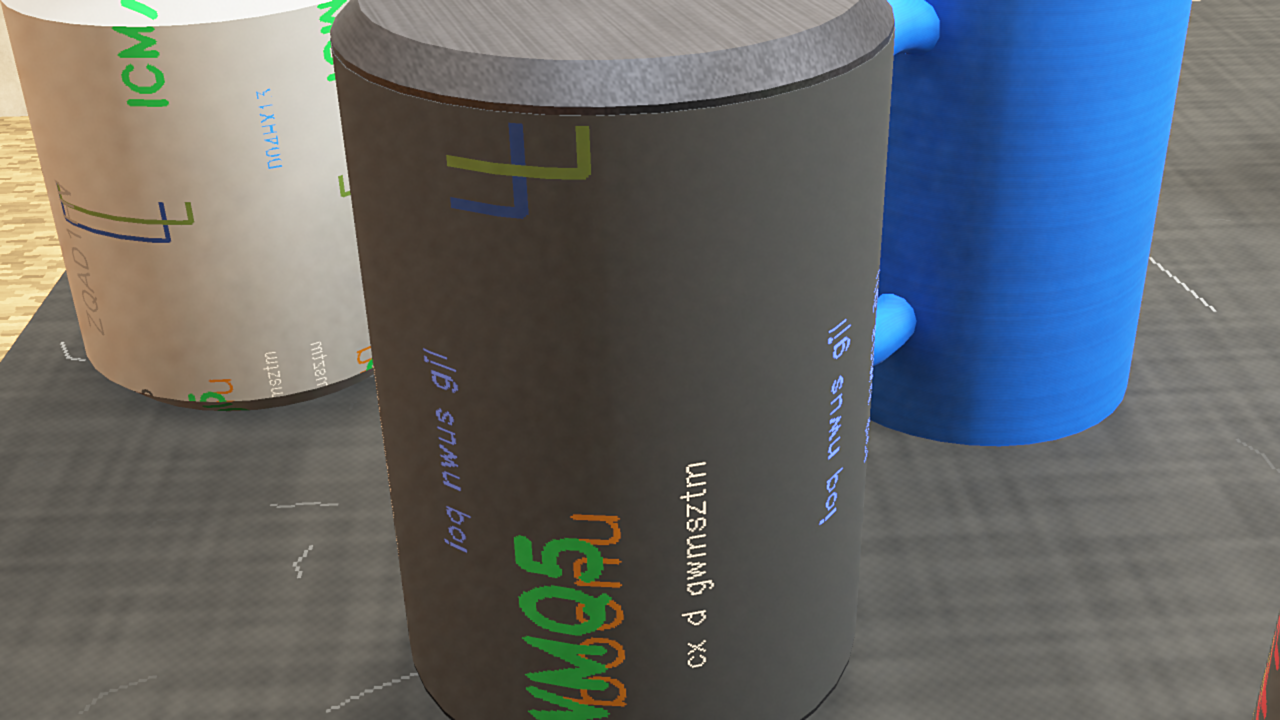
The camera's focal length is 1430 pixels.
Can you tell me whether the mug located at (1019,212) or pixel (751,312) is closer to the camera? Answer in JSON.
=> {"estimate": "pixel (751,312)"}
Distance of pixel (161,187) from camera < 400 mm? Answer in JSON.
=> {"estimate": true}
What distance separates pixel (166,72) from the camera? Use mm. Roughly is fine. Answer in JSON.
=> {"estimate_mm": 265}
